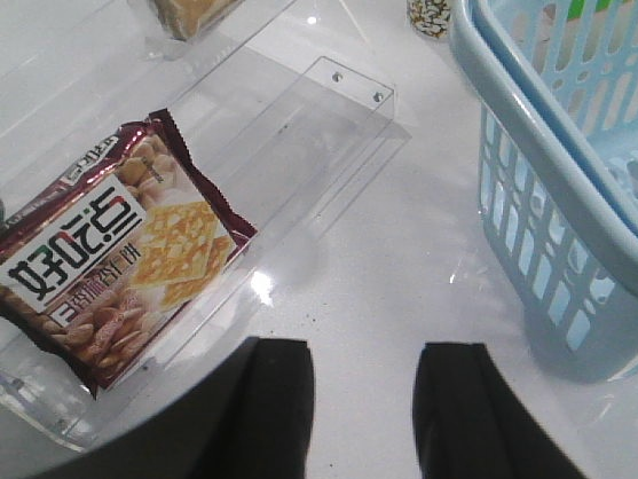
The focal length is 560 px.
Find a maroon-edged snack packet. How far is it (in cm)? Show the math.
Pixel: (131, 234)
Edges: (24, 331), (206, 178)
Span in the image = √((206 - 24)² + (331 - 178)²) = 238 px
True span ≈ 13.7 cm
Distance = focal length · true span / span in the image = 560 · 13.7 / 238 = 32.2 cm
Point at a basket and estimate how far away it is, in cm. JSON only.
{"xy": [570, 224], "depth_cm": 22.9}
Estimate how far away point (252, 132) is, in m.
0.495
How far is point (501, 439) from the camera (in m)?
0.084
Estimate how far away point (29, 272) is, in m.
0.298
